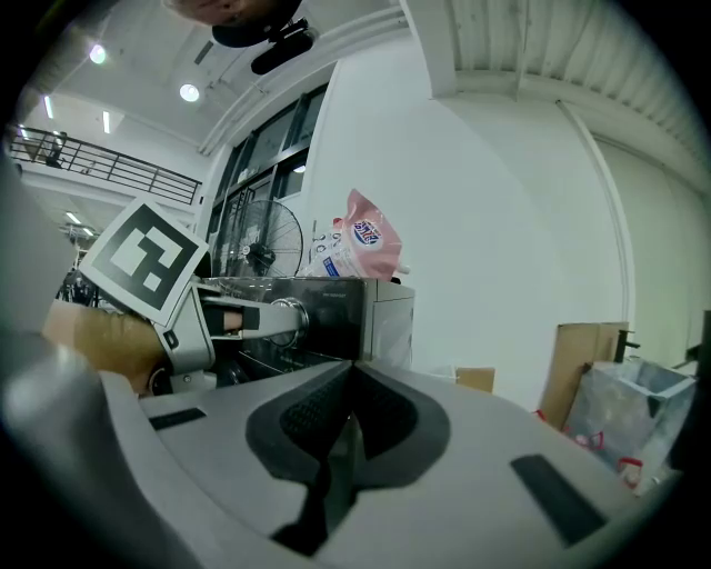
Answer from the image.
Compute the depth of the spot at pixel 256,312 in camera coordinates.
A) 0.4 ft B) 0.3 ft
-> A
How far into the scene is the spot at pixel 236,167, counting from the camera?
A) 6.1 ft B) 8.8 ft
-> B
Quick one: depth of the spot at pixel 351,273?
A) 1.0 ft B) 1.8 ft C) 3.3 ft D) 0.5 ft
-> A
Depth reading at the spot at pixel 253,170?
A) 7.3 ft B) 13.2 ft
-> A
5 ft — is the spot at pixel 431,138 closer than that to the camera?
A) No B) Yes
-> B
Quick one: depth of the spot at pixel 226,223?
A) 8.2 ft B) 14.7 ft
-> A
Looking at this photo, what's the depth of the spot at pixel 266,150?
A) 7.9 ft B) 4.4 ft C) 26.5 ft D) 14.5 ft
-> A
